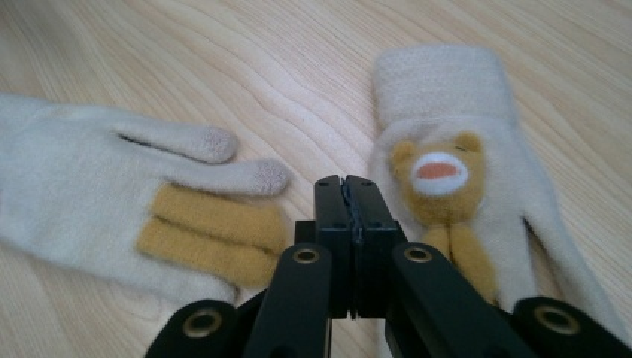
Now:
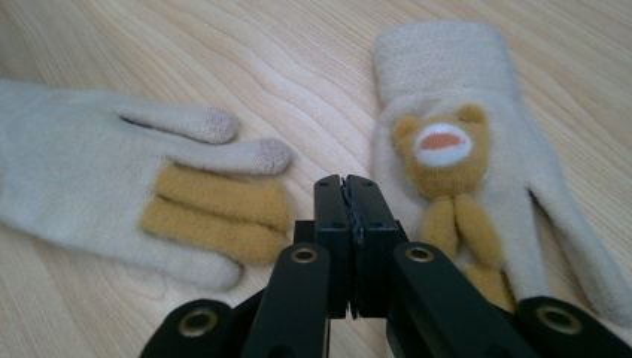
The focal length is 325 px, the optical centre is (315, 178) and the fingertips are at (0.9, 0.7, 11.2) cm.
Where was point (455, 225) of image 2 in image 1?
[449, 255]
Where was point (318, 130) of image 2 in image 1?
[316, 151]
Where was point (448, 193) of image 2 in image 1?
[443, 222]
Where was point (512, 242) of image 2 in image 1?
[505, 271]
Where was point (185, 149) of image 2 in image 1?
[183, 169]
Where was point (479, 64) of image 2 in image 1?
[477, 90]
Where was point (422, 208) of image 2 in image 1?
[417, 234]
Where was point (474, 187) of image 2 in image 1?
[469, 216]
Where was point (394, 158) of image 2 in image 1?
[391, 183]
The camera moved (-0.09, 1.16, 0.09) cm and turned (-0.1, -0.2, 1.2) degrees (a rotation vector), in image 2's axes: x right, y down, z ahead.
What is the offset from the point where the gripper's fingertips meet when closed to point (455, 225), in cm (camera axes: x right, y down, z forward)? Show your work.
In image 1: (449, 255)
Lens distortion: small
With the camera's turn undone = (449, 255) rotated by (0.1, 0.2, -1.2) degrees = (452, 252)
Shift in y = 252 − 225 = 27 px
Pixels from centre = 252 − 178 = 74 px
Depth = (focal length × move down − pixels from centre × move ahead) ÷ shift = (325 × 1.16 − 74 × 0.09) ÷ 27 = (377 − 6.66) ÷ 27 = 370.34 ÷ 27 = 13.7 cm
Right of the camera = (x − centre x) × depth ÷ focal length = (455 − 315) × 13.7 ÷ 325 = 5.9 cm
Down from the camera = (y − centre y) × depth ÷ focal length = (225 − 178) × 13.7 ÷ 325 = 2.0 cm
Offset = (right, down, depth) − fingertips = (5.9, 2.0, 13.7) − (0.9, 0.7, 11.2) = (5.0, 1.3, 2.5) cm
Between the fingers? no
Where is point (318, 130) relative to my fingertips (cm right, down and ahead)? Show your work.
In image 1: (316, 151)
Lens distortion: small
With the camera's turn undone = (316, 151) rotated by (0.1, 0.2, -1.2) degrees = (317, 150)
Shift in y = 150 − 130 = 20 px
Pixels from centre = 150 − 178 = -28 px
Depth = (focal length × move down − pixels from centre × move ahead) ÷ shift = (325 × 1.16 − (-28) × 0.09) ÷ 20 = (377 − (-2.52)) ÷ 20 = 379.52 ÷ 20 = 19.0 cm
Right of the camera = (x − centre x) × depth ÷ focal length = (318 − 315) × 19.0 ÷ 325 = 0.2 cm
Down from the camera = (y − centre y) × depth ÷ focal length = (130 − 178) × 19.0 ÷ 325 = -2.8 cm
Offset = (right, down, depth) − fingertips = (0.2, -2.8, 19.0) − (0.9, 0.7, 11.2) = (-0.7, -3.5, 7.8) cm
Between the fingers? no
